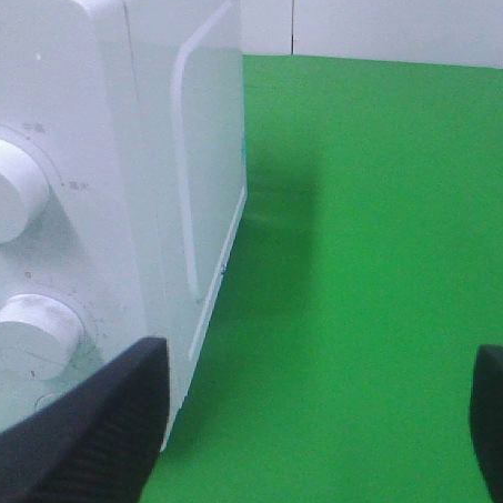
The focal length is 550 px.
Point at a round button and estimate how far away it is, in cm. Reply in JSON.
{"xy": [9, 183], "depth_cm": 20.1}
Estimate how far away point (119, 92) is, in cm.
21.1
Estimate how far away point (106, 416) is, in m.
0.084
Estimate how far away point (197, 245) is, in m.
0.344
